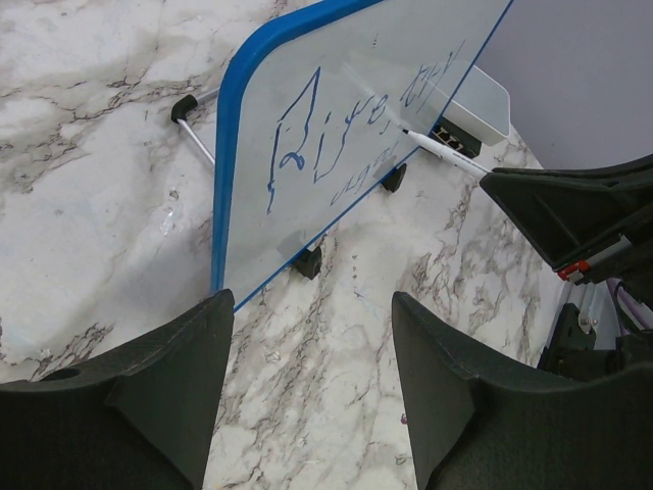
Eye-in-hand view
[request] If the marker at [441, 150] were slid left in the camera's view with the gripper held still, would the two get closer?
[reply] yes
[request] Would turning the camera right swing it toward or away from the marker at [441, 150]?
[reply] toward
